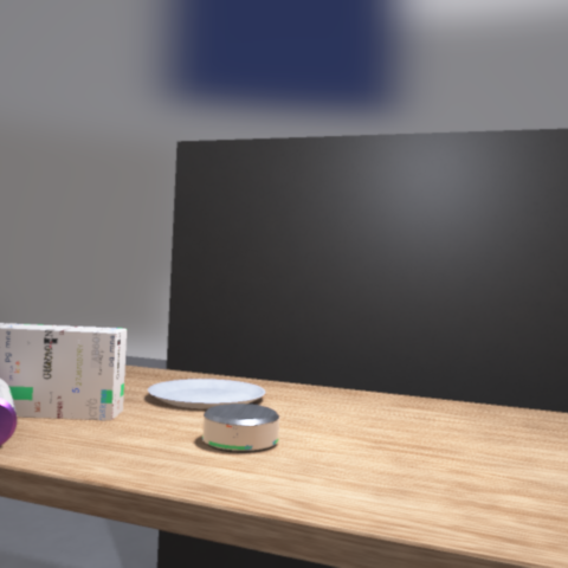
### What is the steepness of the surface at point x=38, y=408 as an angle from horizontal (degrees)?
90°

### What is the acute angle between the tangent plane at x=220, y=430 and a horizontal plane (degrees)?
90°

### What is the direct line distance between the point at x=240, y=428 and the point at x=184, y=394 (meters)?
0.290 m

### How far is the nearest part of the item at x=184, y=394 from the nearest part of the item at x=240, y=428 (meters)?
0.096 m

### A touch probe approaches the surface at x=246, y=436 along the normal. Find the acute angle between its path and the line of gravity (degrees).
90°

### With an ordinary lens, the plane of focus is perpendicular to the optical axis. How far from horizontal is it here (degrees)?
90°

